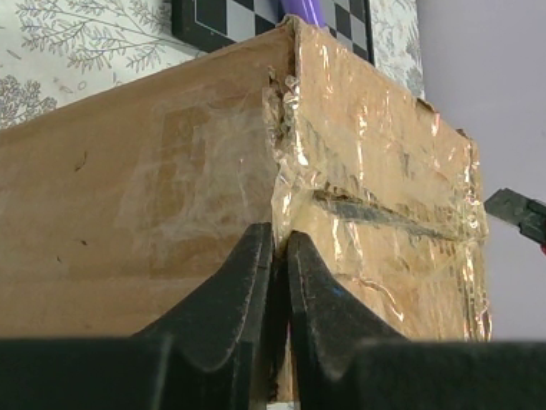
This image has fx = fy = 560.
Prompt: How much farther from the camera is the surface at 442,192 than the surface at 265,159? [cm] Return JSON.
Response: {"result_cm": 8.3}

Prompt: From this vantage point, how far off is the surface at 383,210? [cm] Return JSON.
Response: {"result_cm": 18.8}

Prompt: Measure the straight-line distance from the surface at 383,210 to the surface at 139,231. [cm] Return JSON.
Response: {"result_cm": 7.9}

Prompt: In terms of distance to the camera, which is greater: the surface at 420,204 or the surface at 139,231? Return JSON.
Response: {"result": "surface at 420,204"}

Prompt: Of the surface at 17,148 and the surface at 353,195, is the latter farther from the camera? Return JSON.
Response: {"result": false}

